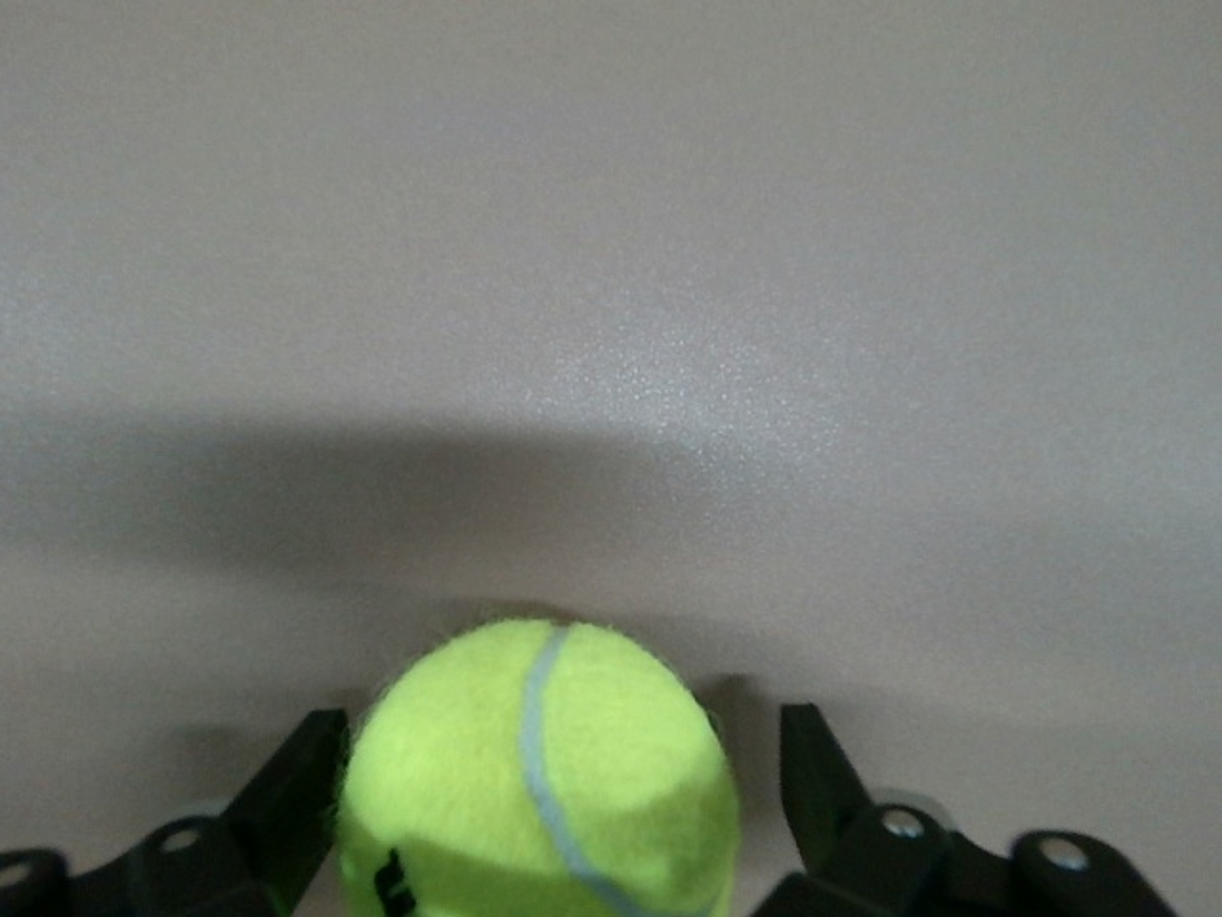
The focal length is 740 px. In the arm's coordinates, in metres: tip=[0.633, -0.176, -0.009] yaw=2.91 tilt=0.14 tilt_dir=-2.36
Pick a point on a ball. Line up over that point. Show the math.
Ball: at (541, 772)
Spot straight below the gripper: (566, 730)
Gap right in the image ≈ -0.005 m
Gap up in the image ≈ 0.015 m, ignoring height (the point only appears below the landing spot because of the viewpoint)
Image right, in the arm's axes = (cos(yaw), sin(yaw)) = (cos(2.91), sin(2.91)) = (-0.973, 0.230)
Image up, in the arm's axes = (-sin(yaw), cos(yaw)) = (-0.230, -0.973)
Move = gap right × image right + gap up × image up = -0.005 × (-0.973, 0.230) + 0.015 × (-0.230, -0.973) = (0.001, -0.016) m
Goal = tip + move = (0.633, -0.176) + (0.001, -0.016) = (0.634, -0.192) m
Length of the move = √(0.001² + (-0.016)²) = 0.016 m
Lined up before the move (within 0.02 m)? 0.016 < 0.02, so yes
